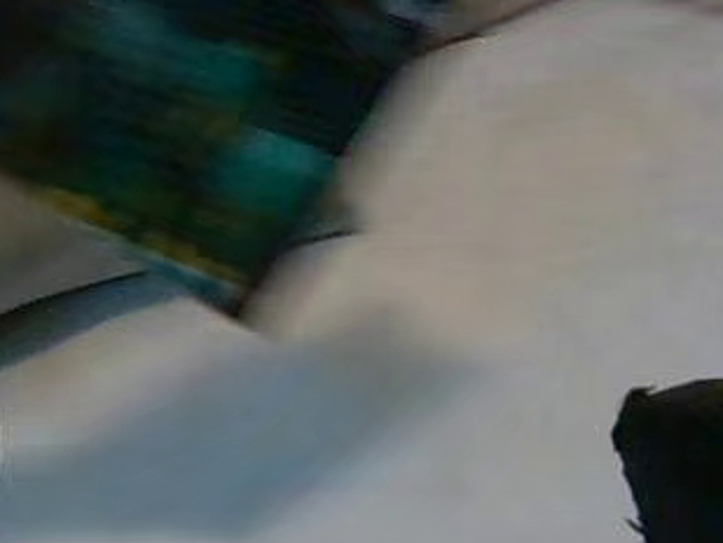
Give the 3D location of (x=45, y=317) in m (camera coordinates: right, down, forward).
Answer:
(-0.164, 0.024, 0.472)

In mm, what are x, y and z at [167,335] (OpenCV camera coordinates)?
(-99, 33, 472)

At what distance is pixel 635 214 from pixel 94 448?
0.411 m

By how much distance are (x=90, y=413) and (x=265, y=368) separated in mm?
90

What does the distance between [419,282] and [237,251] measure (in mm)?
254

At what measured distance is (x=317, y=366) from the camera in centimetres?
47.1

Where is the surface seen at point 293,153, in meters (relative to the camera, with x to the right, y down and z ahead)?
(-0.023, -0.038, 0.310)

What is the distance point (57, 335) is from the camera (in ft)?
1.509

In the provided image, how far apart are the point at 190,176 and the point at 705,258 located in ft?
1.353

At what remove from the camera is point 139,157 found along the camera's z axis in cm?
29.1

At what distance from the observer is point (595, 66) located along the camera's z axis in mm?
897

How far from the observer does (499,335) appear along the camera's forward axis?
51.6cm

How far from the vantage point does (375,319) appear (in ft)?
1.684

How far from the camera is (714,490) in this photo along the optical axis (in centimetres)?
8.8

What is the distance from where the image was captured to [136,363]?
1.477 feet

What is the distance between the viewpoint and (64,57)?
0.893 feet

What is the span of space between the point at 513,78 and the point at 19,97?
64.8 centimetres

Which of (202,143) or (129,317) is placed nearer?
(202,143)
